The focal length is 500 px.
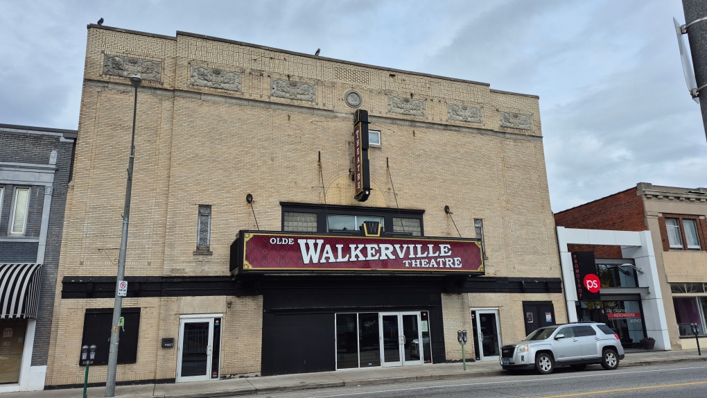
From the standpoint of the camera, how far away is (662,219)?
25.7 m

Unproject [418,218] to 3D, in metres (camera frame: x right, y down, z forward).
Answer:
(2.78, 0.85, 21.56)

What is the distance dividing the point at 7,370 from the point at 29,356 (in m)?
0.70

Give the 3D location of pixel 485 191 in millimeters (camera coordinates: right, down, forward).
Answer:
(6024, -332, 22969)

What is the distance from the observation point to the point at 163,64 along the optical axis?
19.3 meters

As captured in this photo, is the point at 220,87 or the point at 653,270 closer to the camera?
the point at 220,87

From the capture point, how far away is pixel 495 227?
22625mm

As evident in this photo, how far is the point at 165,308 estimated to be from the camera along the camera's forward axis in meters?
17.3

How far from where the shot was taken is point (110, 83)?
18469 mm

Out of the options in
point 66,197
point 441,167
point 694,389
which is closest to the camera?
point 694,389

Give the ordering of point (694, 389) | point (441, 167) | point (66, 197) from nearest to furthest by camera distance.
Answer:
point (694, 389) → point (66, 197) → point (441, 167)

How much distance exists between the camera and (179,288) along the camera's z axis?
57.7 ft

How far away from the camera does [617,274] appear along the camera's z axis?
25.3 meters

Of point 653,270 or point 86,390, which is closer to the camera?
point 86,390

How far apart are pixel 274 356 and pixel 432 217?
8.73 meters

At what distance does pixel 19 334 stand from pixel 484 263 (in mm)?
16689

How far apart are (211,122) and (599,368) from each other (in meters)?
16.9

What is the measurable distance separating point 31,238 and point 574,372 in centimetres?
1839

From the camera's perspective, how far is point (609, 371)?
53.6 feet

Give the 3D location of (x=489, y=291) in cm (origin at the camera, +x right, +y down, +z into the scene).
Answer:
(588, 399, 2172)

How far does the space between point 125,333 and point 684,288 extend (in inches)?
1002

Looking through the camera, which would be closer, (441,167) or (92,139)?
(92,139)

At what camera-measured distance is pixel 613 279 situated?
82.6 ft
